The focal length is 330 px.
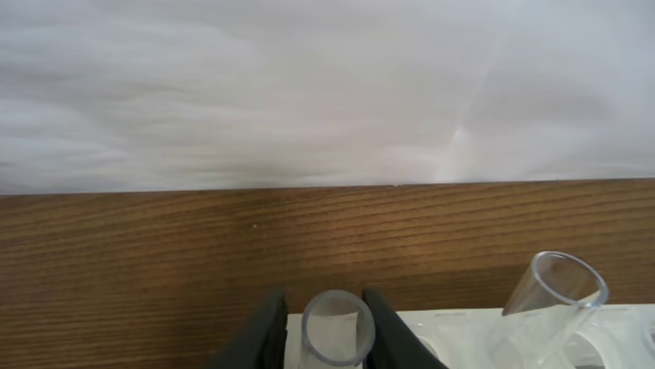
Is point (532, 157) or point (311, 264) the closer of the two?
point (311, 264)

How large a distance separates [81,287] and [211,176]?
0.113 m

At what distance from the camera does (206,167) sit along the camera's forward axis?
26.1 cm

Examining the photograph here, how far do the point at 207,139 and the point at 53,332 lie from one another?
5.87 inches

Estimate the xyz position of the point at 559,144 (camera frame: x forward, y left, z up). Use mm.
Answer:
(271, -197, 34)

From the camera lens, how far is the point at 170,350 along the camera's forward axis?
190mm

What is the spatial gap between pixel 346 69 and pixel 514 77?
0.379 ft

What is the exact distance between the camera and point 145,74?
200mm

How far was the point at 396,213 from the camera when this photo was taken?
0.263 metres

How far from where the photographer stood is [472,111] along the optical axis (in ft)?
0.789

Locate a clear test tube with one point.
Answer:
(335,328)

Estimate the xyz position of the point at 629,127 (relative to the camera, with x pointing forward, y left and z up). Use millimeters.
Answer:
(265, -249, 46)

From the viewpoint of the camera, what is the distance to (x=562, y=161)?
28.5 cm

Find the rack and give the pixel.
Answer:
[614, 333]

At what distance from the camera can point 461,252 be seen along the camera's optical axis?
0.240m

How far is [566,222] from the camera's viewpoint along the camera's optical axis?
0.264 metres

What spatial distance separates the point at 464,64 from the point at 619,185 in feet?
0.692

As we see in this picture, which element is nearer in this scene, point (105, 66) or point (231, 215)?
point (105, 66)

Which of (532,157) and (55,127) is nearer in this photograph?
(55,127)
